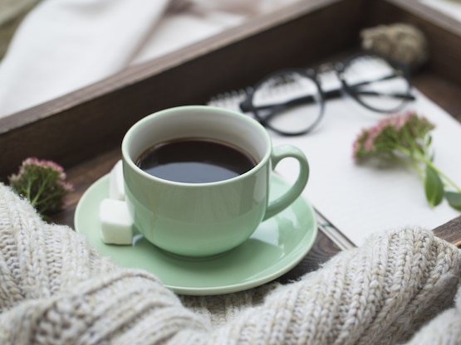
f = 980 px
Tell me how far into the scene the spot at pixel (296, 55) sits, measured from the camera. Answer in centimetres.
About 79.0 centimetres

Tell me the distance from the viewpoint to the mint green saucer. Answer in centimetres.
About 56.9 centimetres

How far away does the spot at pixel (0, 289) sit from the point where this was shot? Answer in centimetres.
About 50.6 centimetres

Ranking the mint green coffee cup and the eyeglasses lens seen at (376, 83) by distance from the camera, which comes out farther?
The eyeglasses lens

Tell me the distance between the camera and the white sugar cube seen at (115, 222). Answer in centimetres.
About 57.1 centimetres

What's the z-distance of the black eyeglasses from the camera? Answer in centimetres.
About 75.4 centimetres

The spot at pixel (394, 280) — depth? Answer in centimetres.
About 51.9 centimetres

